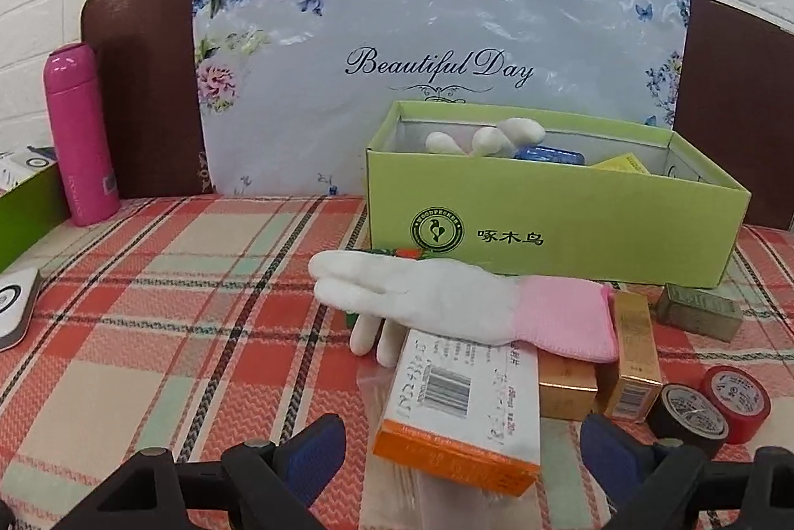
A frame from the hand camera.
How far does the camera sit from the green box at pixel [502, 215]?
Roughly 32 cm.

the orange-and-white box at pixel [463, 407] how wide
Roughly 7 cm.

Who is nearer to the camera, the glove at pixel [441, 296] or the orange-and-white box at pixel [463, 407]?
The orange-and-white box.

